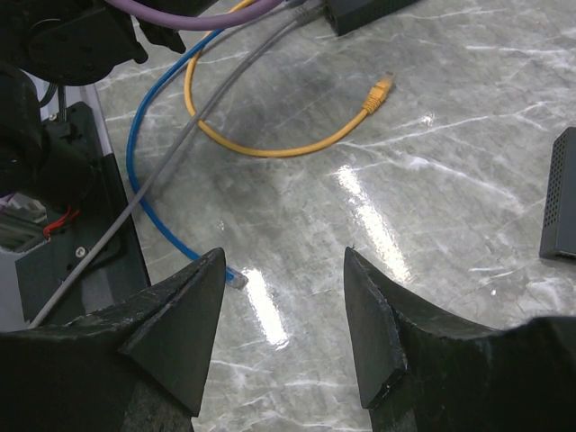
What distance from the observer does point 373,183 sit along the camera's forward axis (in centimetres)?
31.0

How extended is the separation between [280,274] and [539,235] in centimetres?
20.6

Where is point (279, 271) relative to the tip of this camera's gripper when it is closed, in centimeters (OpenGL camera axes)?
(-0.8, -3.0, -15.3)

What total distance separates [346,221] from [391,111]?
0.377ft

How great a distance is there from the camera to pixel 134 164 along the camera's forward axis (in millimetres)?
370

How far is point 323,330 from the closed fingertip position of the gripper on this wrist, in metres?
0.15

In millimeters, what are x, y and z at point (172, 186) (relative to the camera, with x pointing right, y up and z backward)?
(-122, 27, -352)

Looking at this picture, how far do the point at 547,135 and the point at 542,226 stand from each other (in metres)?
0.08

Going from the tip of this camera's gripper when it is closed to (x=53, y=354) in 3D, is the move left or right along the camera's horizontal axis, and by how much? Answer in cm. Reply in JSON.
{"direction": "left", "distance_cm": 2.7}

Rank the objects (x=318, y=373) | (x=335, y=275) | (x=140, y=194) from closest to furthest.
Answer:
(x=318, y=373), (x=335, y=275), (x=140, y=194)

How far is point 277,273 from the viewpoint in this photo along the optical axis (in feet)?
0.99

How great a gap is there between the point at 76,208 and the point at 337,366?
0.29 metres

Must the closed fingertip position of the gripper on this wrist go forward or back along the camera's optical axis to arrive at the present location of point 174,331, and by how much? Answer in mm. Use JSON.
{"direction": "back", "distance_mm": 60}

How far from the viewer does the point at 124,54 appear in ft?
0.73

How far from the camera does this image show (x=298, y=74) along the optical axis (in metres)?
0.36

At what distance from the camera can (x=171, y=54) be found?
0.41 metres

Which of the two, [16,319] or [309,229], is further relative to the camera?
[16,319]

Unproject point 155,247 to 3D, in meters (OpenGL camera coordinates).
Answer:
(-0.132, -0.031, -0.335)

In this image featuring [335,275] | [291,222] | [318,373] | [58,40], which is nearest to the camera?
[58,40]

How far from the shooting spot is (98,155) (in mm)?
374

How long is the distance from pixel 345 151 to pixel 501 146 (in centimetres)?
13.2

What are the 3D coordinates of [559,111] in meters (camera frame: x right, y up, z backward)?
(0.225, 0.087, -0.298)

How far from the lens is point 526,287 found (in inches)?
10.24

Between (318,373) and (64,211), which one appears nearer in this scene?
(318,373)

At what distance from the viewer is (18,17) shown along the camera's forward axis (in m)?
0.19

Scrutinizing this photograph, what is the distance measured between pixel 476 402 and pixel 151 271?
12.74 inches

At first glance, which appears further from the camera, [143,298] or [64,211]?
[64,211]
